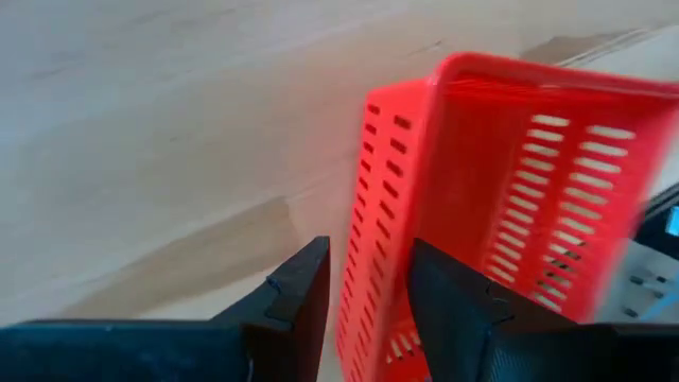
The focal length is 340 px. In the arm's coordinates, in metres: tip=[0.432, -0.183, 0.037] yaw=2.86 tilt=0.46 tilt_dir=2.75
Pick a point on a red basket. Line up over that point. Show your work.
Red basket: pixel (512, 144)
Spot straight below the gripper: (316, 199)
Offset right in the picture ≈ 0.104 m
Offset up in the picture ≈ 0.014 m
Picture right, in the arm's axes = (cos(yaw), sin(yaw)) = (cos(2.86), sin(2.86)) = (-0.961, 0.278)
Picture up, in the arm's axes = (-sin(yaw), cos(yaw)) = (-0.278, -0.961)
Move = offset right · picture right + offset up · picture up = 0.104 · (-0.961, 0.278) + 0.014 · (-0.278, -0.961) = (-0.104, 0.015) m
New position = tip + move = (0.432, -0.183) + (-0.104, 0.015) = (0.328, -0.168) m
Length of the move = √((-0.104)² + 0.015²) = 0.105 m
Lined up before the move (within 0.02 m)? 0.105 ≥ 0.02, so no
